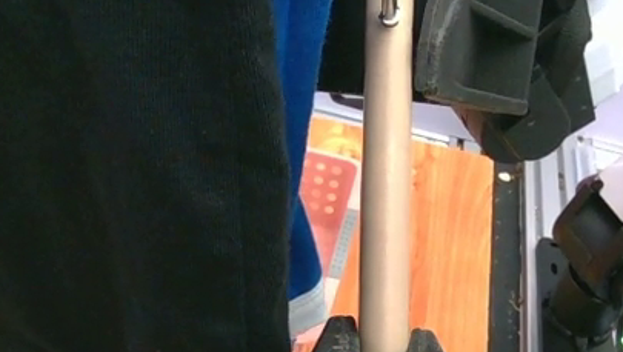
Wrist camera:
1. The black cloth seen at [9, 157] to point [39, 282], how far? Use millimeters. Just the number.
27
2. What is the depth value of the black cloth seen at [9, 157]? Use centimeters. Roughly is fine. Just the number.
12
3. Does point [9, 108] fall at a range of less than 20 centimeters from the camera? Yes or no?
yes
